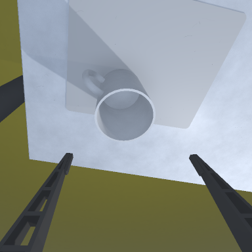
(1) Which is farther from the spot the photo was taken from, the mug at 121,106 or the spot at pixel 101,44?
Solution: mug at 121,106
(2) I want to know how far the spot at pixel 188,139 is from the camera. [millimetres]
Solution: 395
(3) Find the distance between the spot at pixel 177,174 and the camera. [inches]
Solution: 18.2
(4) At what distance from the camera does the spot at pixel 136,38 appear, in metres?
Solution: 0.263
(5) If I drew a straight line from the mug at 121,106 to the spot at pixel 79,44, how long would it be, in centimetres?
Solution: 13.8
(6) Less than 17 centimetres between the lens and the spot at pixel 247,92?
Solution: No.
